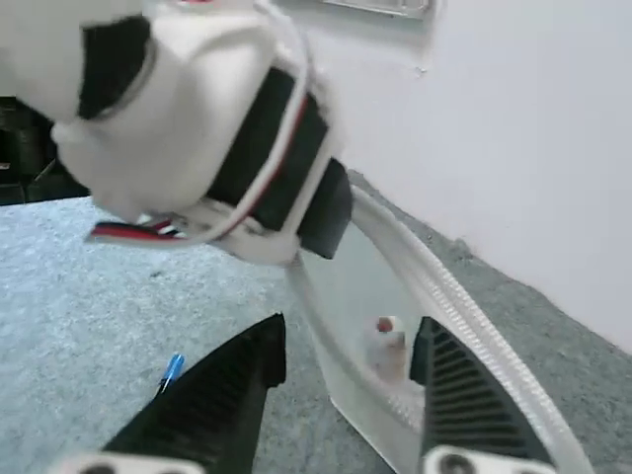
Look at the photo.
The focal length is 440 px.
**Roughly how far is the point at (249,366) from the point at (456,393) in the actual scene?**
4.7 cm

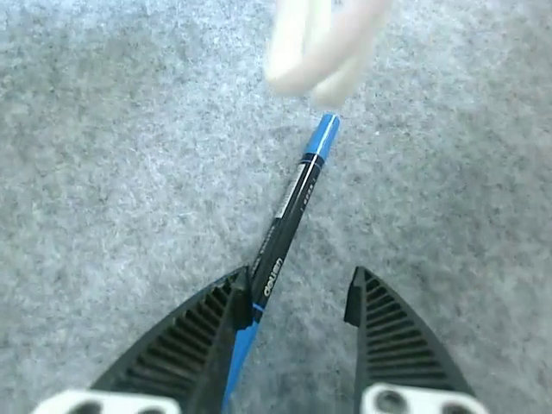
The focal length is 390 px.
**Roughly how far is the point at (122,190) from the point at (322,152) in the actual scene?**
9.8 cm

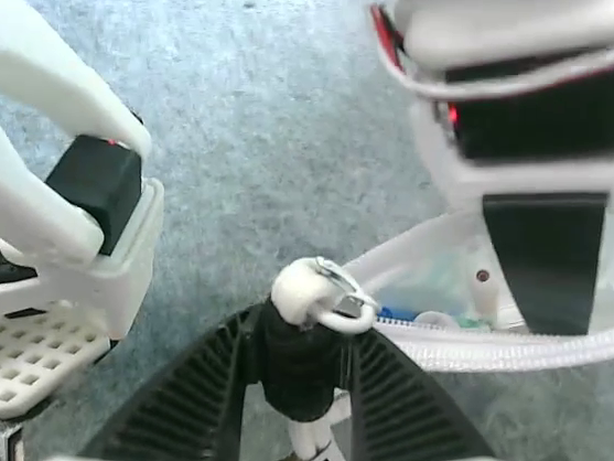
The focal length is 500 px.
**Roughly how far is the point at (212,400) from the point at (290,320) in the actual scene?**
2.7 cm

